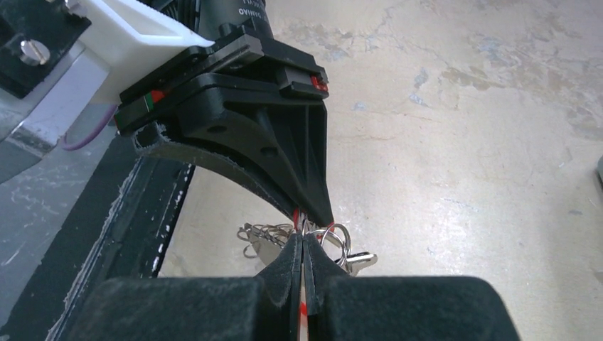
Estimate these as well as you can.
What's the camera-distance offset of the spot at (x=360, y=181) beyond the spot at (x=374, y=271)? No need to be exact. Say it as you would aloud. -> Five centimetres.
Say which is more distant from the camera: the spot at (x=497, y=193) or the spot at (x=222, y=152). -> The spot at (x=497, y=193).
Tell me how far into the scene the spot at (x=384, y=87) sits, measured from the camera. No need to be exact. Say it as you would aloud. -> Thirty-nine centimetres.
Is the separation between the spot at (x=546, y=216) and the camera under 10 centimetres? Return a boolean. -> False
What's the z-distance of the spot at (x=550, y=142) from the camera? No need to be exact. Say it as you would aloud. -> Thirty-two centimetres.
